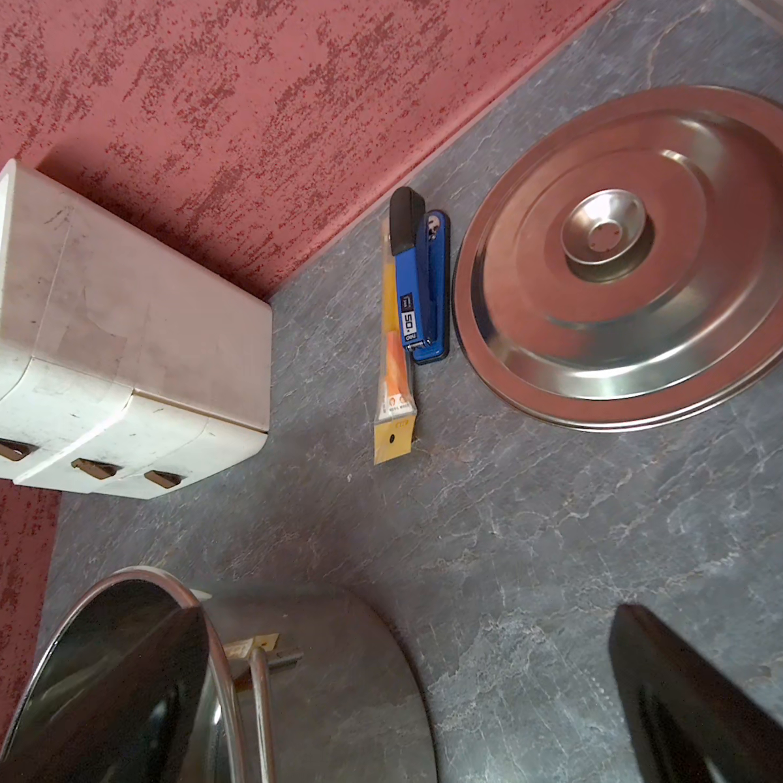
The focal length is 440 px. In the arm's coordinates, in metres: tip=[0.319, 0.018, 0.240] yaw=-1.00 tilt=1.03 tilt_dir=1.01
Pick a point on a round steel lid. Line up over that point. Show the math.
Round steel lid: pixel (655, 243)
Going straight down, the gripper lands at: (625, 613)
Offset right in the image: about 0.063 m
Offset up in the image: about 0.217 m
Image right, in the arm's axes = (cos(yaw), sin(yaw)) = (cos(-1.00), sin(-1.00)) = (0.540, -0.841)
Image up, in the arm's axes = (-sin(yaw), cos(yaw)) = (0.841, 0.540)
Move = offset right * image right + offset up * image up = 0.063 * (0.540, -0.841) + 0.217 * (0.841, 0.540) = (0.217, 0.064) m
Target = tip + move = (0.319, 0.018) + (0.217, 0.064) = (0.536, 0.082) m
Distance to move = sqrt(0.217^2 + 0.064^2) = 0.226 m
Lined up before the move (within 0.02 m)? 0.226 >= 0.02, so no
